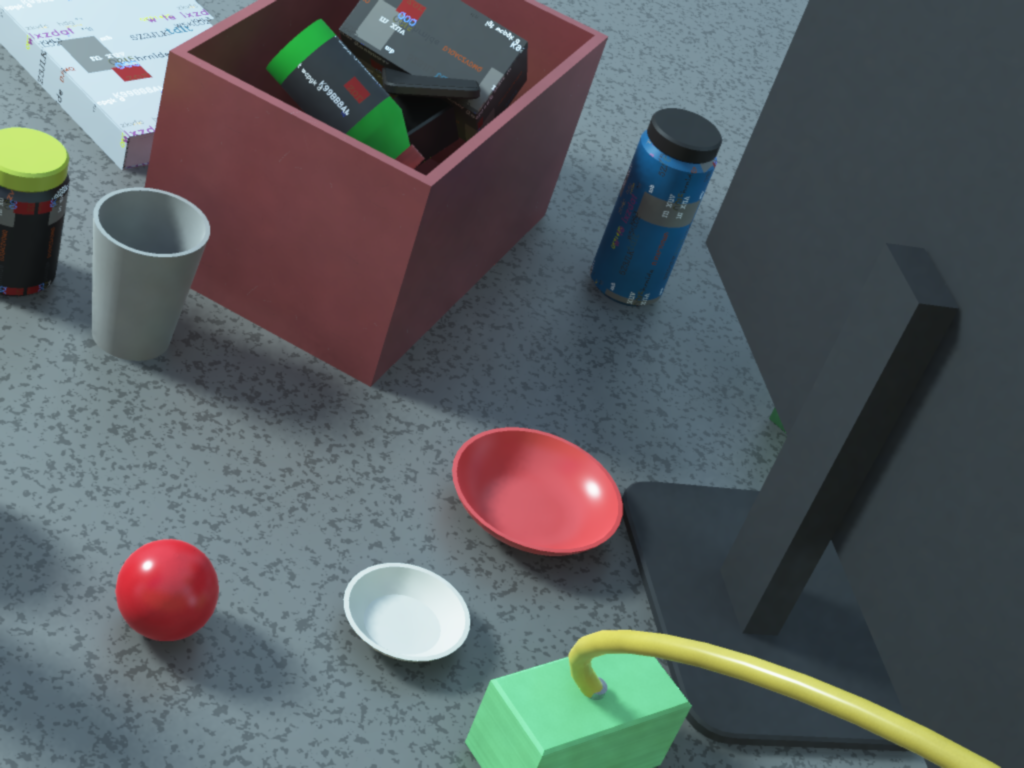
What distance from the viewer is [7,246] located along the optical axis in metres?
1.140

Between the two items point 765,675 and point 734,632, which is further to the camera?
point 734,632

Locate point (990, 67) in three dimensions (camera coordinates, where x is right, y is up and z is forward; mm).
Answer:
(261, 172, 949)

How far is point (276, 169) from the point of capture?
3.774ft

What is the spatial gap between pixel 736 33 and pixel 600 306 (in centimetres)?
57.0

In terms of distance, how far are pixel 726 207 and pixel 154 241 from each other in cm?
40.7

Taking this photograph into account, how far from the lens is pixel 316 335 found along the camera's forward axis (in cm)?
120.5

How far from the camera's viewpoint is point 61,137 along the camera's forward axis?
4.367 ft

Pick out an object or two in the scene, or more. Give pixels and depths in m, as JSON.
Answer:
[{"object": "ball", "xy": [167, 590], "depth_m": 0.948}, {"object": "bottle", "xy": [342, 92], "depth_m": 1.171}]

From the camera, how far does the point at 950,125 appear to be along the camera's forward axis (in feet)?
3.222

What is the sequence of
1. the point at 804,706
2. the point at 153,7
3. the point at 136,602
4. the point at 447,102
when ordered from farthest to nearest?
the point at 153,7, the point at 447,102, the point at 804,706, the point at 136,602

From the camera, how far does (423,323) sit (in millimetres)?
1253

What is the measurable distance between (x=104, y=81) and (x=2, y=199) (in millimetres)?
260

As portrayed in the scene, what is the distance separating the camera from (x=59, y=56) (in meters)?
1.360

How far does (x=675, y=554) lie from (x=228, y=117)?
1.350ft

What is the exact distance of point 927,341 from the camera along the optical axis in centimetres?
96.5

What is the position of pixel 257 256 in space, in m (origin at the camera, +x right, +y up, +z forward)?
(-0.174, 0.087, 1.193)

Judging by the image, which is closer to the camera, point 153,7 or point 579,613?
point 579,613
